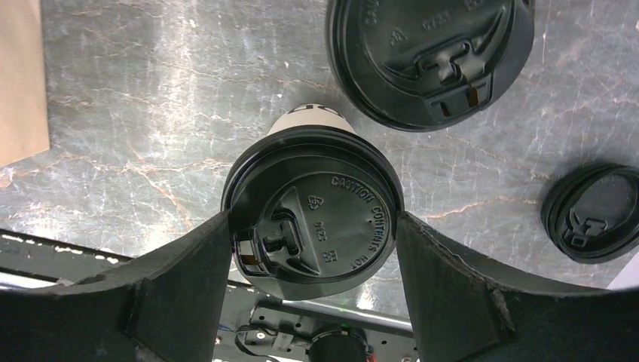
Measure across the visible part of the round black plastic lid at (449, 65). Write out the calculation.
True size ≈ 8.0 cm
Edge pixels: (331, 65), (523, 65)
Size in pixels = 523 - 331 = 192 px
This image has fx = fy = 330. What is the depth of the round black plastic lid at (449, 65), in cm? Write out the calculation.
Distance = focal length * true size / size in pixels = 330 * 8.0 / 192 = 13.8 cm
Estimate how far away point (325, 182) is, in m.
0.138
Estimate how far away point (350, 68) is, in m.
0.137
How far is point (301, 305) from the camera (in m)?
0.351
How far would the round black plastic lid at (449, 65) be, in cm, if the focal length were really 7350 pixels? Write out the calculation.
Distance = focal length * true size / size in pixels = 7350 * 8.0 / 192 = 306.2 cm
